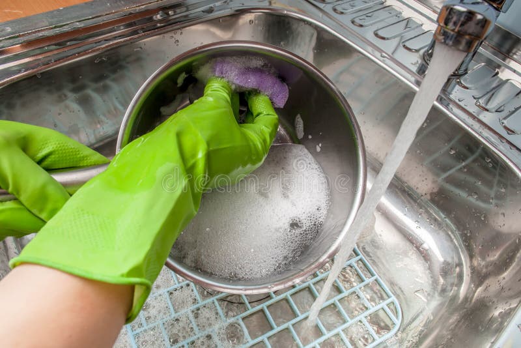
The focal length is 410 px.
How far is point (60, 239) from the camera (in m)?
0.196
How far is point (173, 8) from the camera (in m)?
0.355
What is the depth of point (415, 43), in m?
0.348
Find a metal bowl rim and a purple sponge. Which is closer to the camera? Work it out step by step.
Metal bowl rim: pixel (358, 142), depth: about 30.3 cm
Purple sponge: pixel (251, 77), depth: about 33.6 cm
Depths: 30.3 < 33.6
Closer: metal bowl rim
